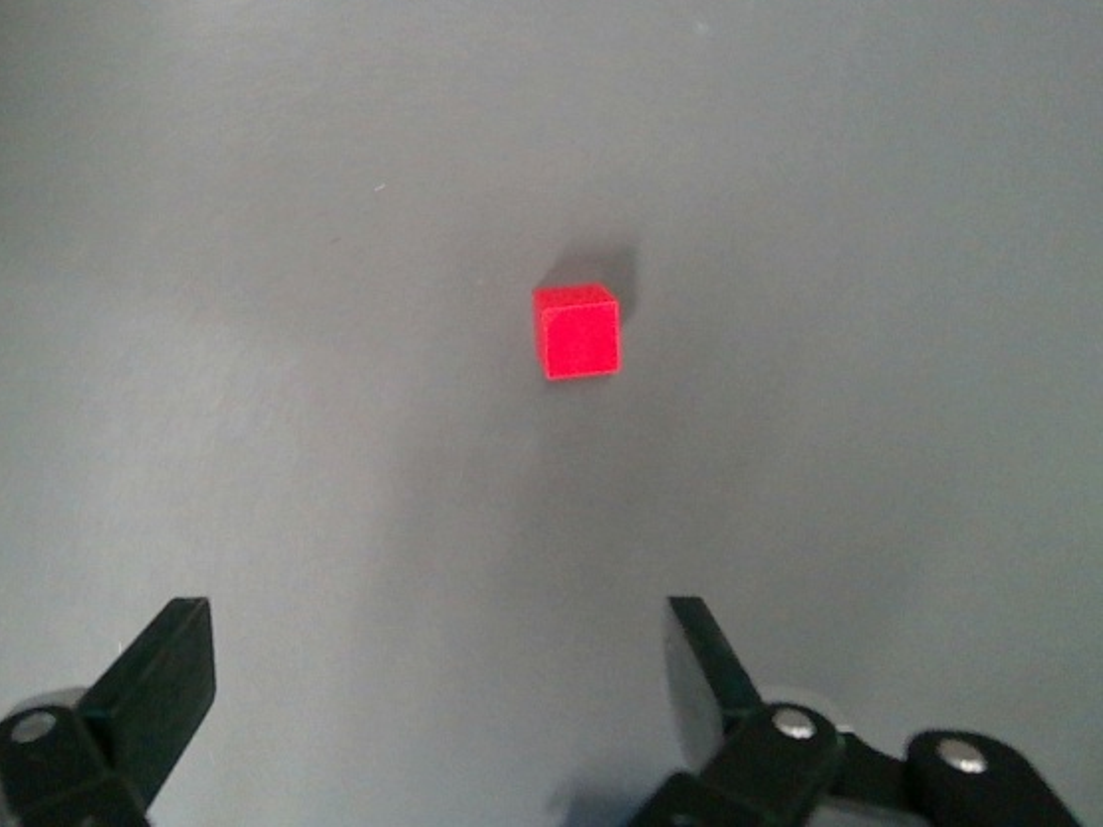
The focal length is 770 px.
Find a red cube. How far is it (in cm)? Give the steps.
Location: (576, 316)
Endpoints: (574, 286), (581, 375)
Apparent size = sqrt((581 - 574)^2 + (375 - 286)^2) = 89 px
Physical size: about 4.3 cm
Depth = focal length * physical size / apparent size = 770 * 4.3 / 89 = 37.2 cm
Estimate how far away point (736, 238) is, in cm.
38.6
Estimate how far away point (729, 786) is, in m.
0.089
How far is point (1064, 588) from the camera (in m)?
0.459
